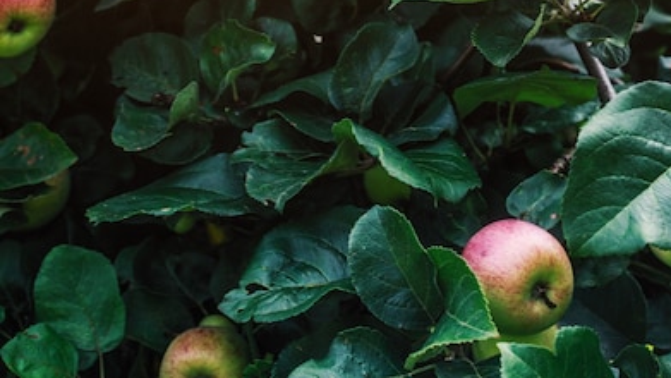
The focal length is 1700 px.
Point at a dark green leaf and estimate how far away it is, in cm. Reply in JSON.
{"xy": [294, 268], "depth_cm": 103.7}
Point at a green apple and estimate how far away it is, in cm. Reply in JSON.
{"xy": [520, 275], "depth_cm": 98.1}
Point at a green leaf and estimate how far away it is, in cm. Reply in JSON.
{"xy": [646, 174], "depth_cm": 96.4}
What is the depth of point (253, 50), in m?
1.105
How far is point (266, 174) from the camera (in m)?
1.032
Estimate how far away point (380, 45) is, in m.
1.102
